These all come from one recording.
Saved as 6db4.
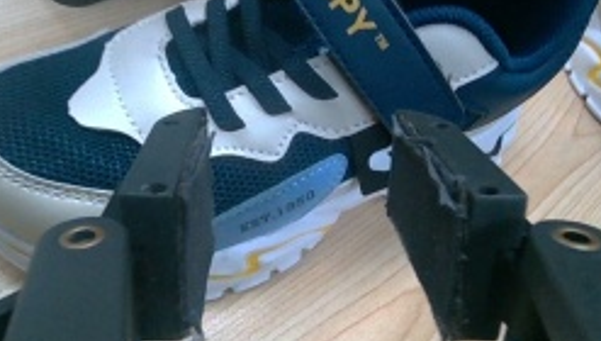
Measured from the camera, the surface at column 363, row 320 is 191 millimetres away.
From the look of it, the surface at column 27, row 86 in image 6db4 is 145 millimetres from the camera.
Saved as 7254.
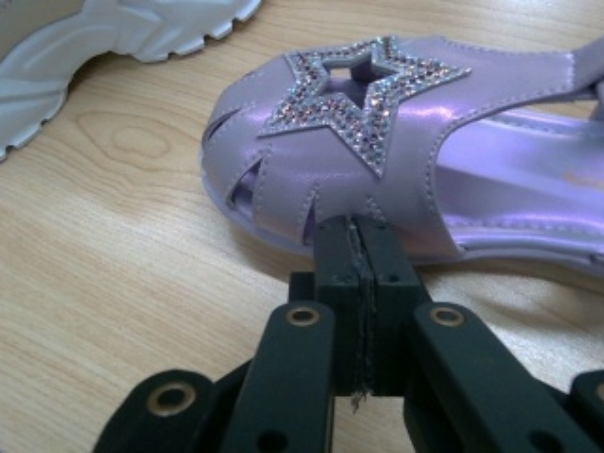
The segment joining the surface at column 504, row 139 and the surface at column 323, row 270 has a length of 82 millimetres.
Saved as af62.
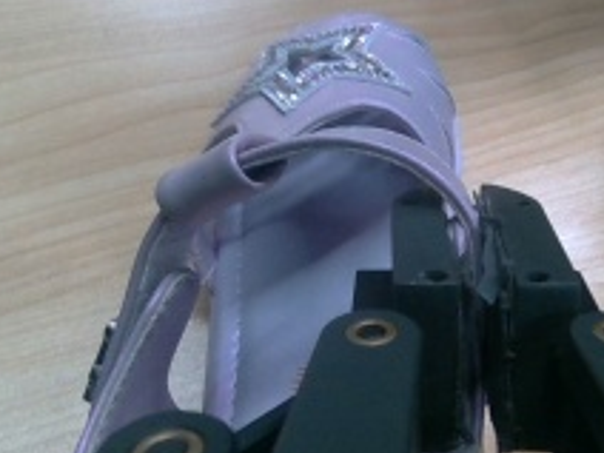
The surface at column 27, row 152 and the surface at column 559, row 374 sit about 169 millimetres from each other.
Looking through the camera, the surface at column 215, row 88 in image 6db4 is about 147 millimetres away.
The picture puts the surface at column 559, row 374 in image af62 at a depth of 76 millimetres.
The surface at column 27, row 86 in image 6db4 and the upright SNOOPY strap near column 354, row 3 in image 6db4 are 95 millimetres apart.
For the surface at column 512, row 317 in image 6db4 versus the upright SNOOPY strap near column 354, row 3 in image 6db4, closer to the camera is the surface at column 512, row 317 in image 6db4.
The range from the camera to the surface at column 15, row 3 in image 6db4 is 215 millimetres.
